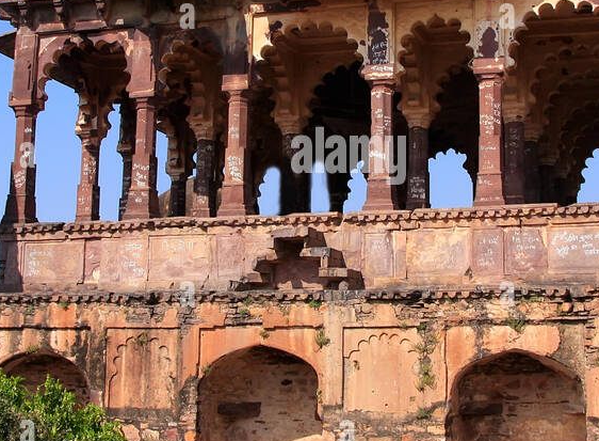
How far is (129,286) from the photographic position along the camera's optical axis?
18.3 meters

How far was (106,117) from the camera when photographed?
2201 cm

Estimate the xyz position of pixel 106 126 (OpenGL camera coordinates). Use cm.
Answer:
(-335, 163, -2177)

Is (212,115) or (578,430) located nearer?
(578,430)

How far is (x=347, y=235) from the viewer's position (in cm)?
1743

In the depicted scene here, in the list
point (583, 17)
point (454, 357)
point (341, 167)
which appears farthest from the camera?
point (341, 167)

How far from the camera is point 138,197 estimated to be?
63.0ft

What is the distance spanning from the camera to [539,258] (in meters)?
16.5

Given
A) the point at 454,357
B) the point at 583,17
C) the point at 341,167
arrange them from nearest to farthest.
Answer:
the point at 454,357 → the point at 583,17 → the point at 341,167

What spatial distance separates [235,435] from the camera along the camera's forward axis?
18.0 m

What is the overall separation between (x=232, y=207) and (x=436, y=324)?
3900mm

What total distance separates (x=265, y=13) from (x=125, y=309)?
4994 millimetres

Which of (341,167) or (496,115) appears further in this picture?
(341,167)

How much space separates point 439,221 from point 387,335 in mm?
1832

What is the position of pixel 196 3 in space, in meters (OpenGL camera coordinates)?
(-1.61, 3.39, -19.59)

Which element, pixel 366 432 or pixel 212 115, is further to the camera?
pixel 212 115

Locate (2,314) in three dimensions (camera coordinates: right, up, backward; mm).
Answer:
(-4339, -1371, -18452)

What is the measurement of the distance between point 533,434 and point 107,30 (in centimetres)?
917

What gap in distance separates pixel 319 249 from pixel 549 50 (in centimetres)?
573

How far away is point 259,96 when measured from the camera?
74.6 ft

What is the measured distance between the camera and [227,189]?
61.2 ft

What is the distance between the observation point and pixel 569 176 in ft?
81.9

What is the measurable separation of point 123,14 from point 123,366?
19.0 feet
